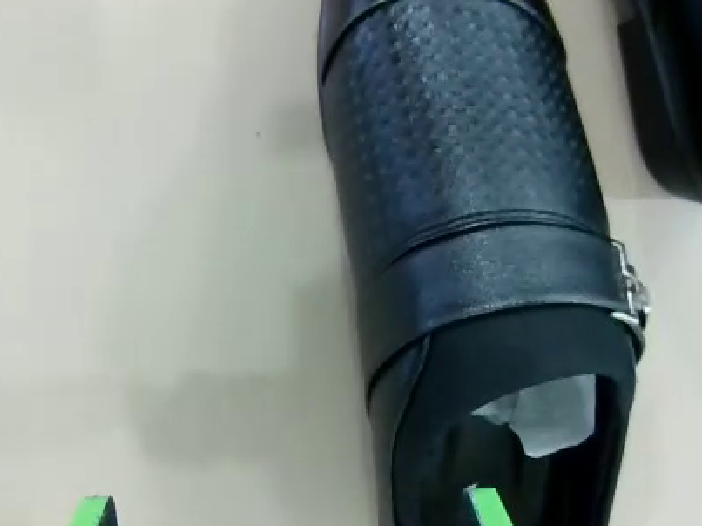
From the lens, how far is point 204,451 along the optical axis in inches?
8.90

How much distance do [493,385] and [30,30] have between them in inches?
7.68

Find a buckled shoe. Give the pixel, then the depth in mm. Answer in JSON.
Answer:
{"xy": [464, 194], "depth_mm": 156}

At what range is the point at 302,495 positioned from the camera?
234 millimetres

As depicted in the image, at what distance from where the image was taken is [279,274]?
0.729 feet

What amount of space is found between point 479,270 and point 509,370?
0.024 m

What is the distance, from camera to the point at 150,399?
0.221m

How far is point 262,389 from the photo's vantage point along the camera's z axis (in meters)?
0.226

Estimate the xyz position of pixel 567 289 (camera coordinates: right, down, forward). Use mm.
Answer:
(52, 6, 145)

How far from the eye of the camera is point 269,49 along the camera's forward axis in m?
0.212

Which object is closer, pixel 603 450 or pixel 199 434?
pixel 603 450

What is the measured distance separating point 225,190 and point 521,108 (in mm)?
104

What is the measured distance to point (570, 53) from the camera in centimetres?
22.7

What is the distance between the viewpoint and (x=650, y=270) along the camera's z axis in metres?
0.243

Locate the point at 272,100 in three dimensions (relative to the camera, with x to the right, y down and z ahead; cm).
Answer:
(-2.6, -5.7, 21.5)

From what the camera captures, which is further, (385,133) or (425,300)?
(385,133)

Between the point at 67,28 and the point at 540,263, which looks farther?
the point at 67,28

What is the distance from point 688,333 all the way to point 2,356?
0.283 meters
